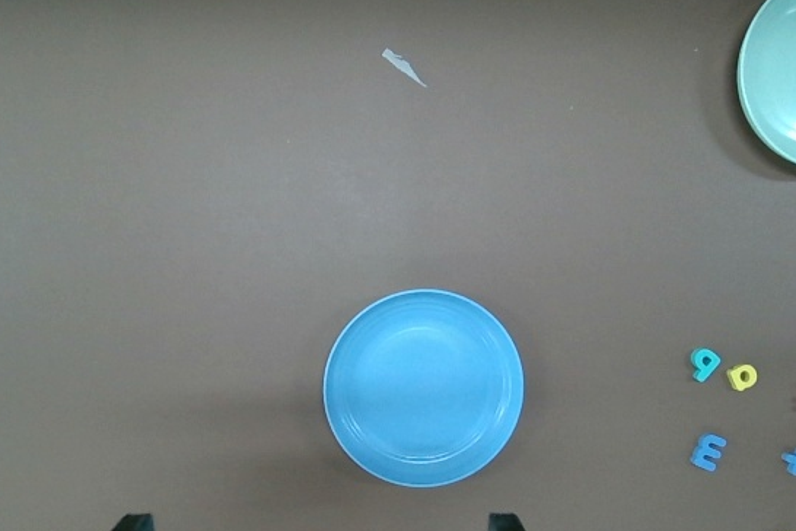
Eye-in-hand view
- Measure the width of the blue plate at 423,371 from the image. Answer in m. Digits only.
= 0.195
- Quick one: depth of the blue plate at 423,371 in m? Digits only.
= 0.571
